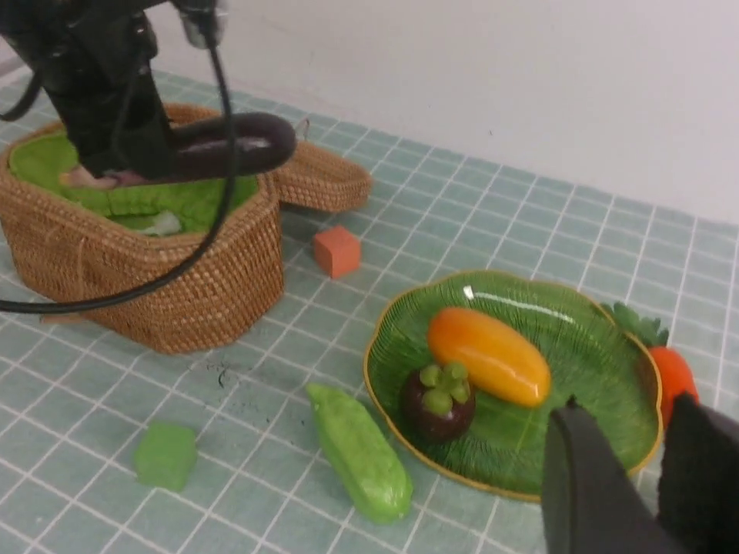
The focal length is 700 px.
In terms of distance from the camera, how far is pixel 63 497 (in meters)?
0.533

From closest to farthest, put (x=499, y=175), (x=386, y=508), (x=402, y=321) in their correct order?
1. (x=386, y=508)
2. (x=402, y=321)
3. (x=499, y=175)

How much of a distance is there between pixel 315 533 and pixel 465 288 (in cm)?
27.4

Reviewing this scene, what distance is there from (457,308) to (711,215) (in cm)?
39.4

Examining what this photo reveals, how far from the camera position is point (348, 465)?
1.700 feet

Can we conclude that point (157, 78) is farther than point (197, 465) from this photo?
Yes

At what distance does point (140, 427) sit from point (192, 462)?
0.065 meters

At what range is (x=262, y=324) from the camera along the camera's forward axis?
0.685m

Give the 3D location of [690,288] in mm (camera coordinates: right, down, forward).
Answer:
(340, 12, 749)

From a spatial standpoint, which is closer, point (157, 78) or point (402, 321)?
point (402, 321)

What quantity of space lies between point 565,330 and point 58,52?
0.484 metres

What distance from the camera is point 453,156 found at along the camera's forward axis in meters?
0.941

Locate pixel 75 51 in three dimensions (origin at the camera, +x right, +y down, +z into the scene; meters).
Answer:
(-0.163, -0.125, 0.389)

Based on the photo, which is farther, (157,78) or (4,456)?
(157,78)

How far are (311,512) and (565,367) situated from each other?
0.274 meters

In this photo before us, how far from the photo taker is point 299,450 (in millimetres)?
573

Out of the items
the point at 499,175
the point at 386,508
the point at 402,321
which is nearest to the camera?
the point at 386,508

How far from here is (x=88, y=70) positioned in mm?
402

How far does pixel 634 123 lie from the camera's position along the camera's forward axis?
31.99 inches

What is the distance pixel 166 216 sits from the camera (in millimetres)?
734

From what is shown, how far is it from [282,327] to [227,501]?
19.4 centimetres

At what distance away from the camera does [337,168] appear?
0.811m

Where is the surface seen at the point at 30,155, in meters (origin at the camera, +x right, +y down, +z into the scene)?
(-0.324, -0.116, 0.665)
